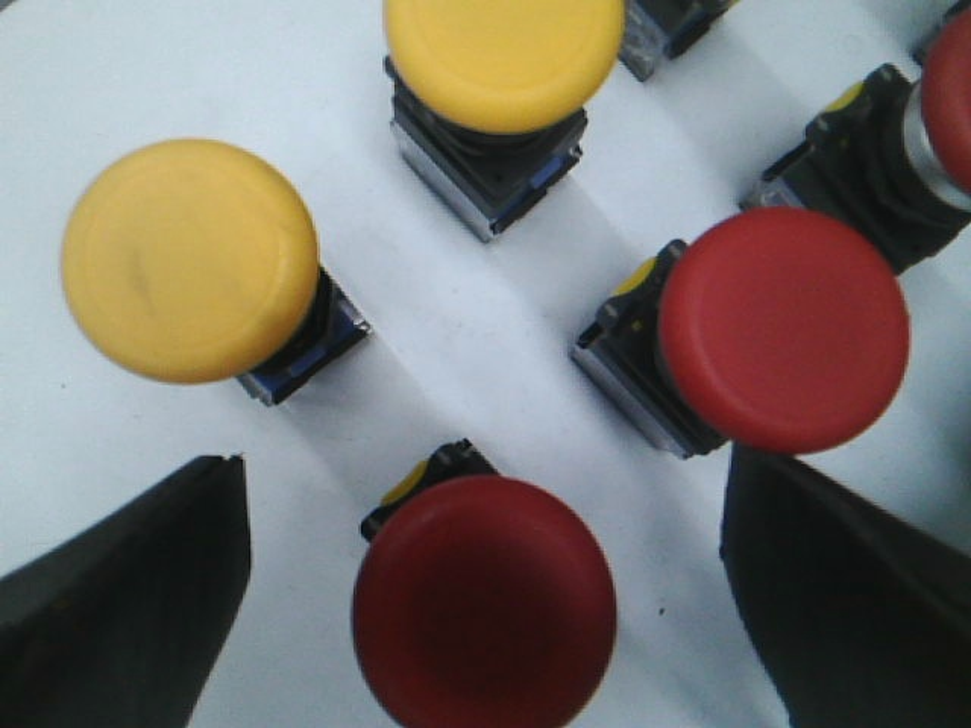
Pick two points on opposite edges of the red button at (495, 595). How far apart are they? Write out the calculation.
Physical span ≈ 3.8 cm
Opposite edges: (354, 595), (615, 595)
Span in the image = 615 − 354 = 261 px
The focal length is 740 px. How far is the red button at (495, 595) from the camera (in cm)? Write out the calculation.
Depth = focal length × physical span ÷ span in the image = 740 × 3.8 ÷ 261 = 10.8 cm
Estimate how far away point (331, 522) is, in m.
0.179
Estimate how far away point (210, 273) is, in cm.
11.3
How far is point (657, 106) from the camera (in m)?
0.196
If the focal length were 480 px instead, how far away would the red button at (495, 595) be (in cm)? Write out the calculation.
Depth = focal length × physical span ÷ span in the image = 480 × 3.8 ÷ 261 = 7.0 cm
